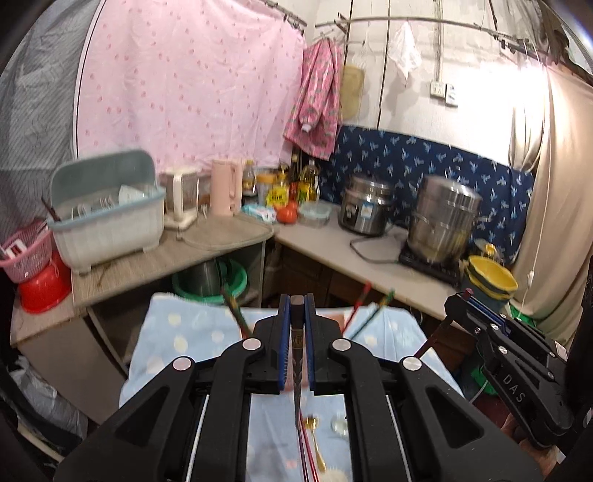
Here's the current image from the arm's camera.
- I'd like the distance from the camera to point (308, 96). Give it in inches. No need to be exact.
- 42 inches
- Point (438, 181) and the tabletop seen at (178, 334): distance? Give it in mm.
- 924 millimetres
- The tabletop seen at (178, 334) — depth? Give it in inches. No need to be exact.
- 17 inches
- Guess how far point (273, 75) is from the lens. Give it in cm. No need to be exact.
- 102 centimetres
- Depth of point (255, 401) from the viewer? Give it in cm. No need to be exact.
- 34 centimetres
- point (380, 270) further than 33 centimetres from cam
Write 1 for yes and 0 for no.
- 1
